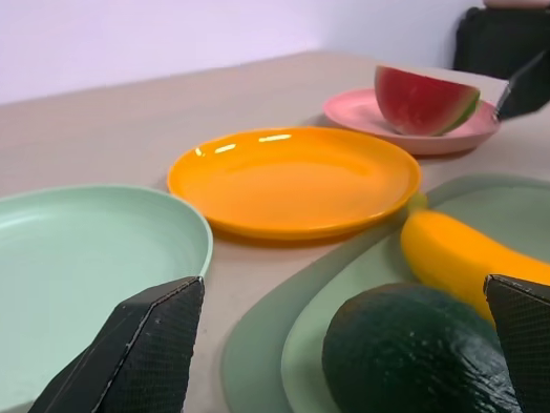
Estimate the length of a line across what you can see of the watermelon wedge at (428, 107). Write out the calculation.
True size ≈ 9.1 cm
Endpoints: (375, 95), (469, 117)
Size in the image = √((469 − 375)² + (117 − 95)²) = 97 px
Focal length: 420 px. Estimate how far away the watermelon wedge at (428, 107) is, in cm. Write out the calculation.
Depth = focal length × true size / size in the image = 420 × 9.1 / 97 = 39.4 cm
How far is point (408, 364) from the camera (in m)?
0.11
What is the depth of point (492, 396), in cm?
10.2
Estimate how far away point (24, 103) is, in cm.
54.9
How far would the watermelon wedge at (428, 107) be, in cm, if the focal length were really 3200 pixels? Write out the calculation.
Depth = focal length × true size / size in the image = 3200 × 9.1 / 97 = 300.2 cm
